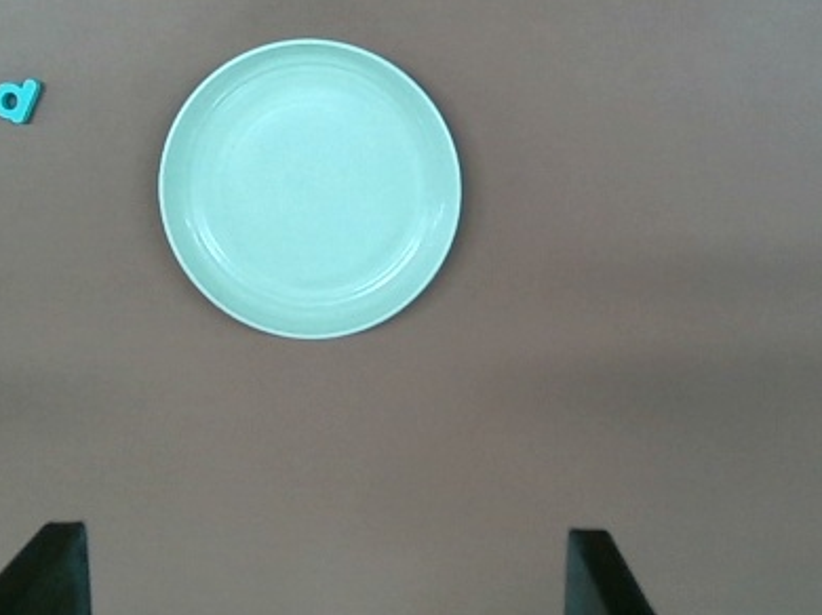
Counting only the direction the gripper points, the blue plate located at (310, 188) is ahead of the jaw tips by 405 millimetres.
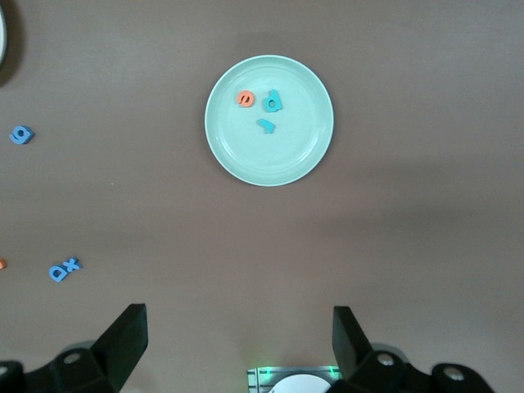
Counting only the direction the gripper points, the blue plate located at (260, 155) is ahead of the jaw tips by 373 millimetres.
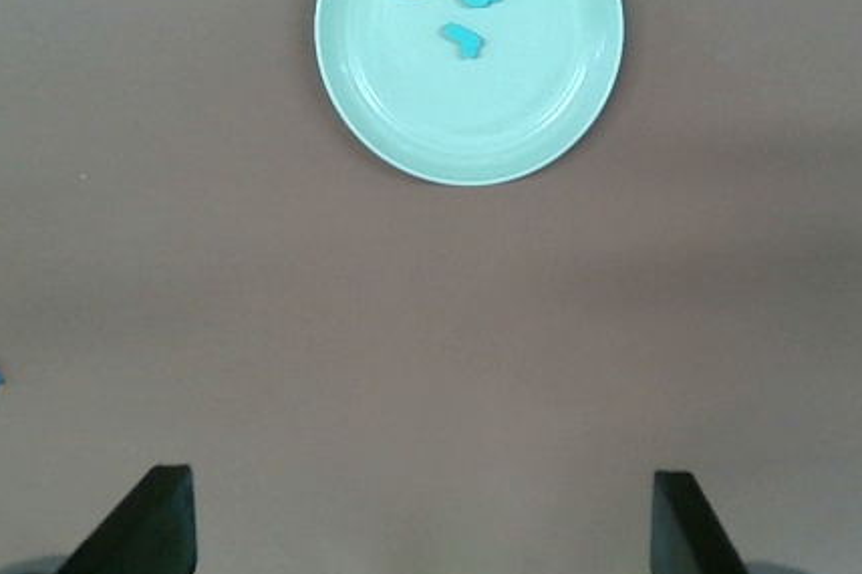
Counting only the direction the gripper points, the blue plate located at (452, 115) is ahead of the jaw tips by 384 millimetres.
